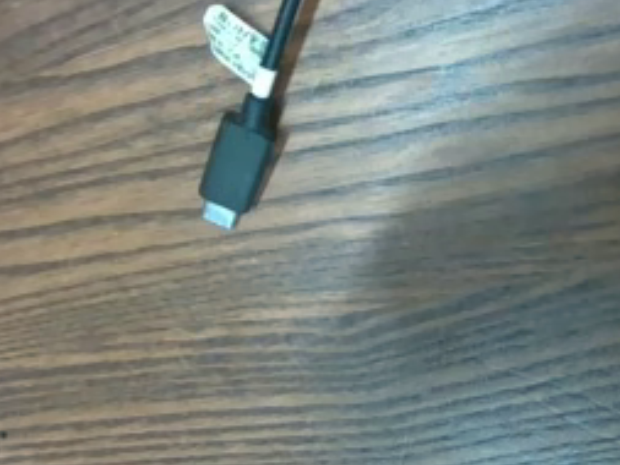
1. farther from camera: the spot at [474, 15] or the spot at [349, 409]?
The spot at [349, 409] lies farther out.
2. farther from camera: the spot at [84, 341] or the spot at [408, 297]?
The spot at [84, 341] lies farther out.
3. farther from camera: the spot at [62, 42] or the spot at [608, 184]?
The spot at [62, 42] lies farther out.
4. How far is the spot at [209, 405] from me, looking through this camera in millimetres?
Approximately 204 mm.
